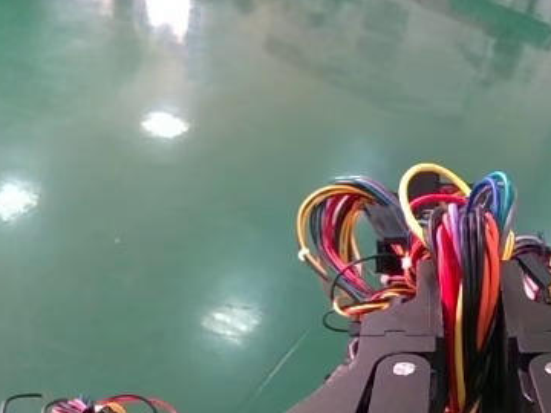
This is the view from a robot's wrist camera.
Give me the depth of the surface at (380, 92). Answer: 2726 mm
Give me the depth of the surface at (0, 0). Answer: 2824 mm
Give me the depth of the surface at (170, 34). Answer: 2819 mm
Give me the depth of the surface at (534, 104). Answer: 2923 mm
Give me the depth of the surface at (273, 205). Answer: 1970 mm
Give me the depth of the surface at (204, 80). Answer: 2542 mm
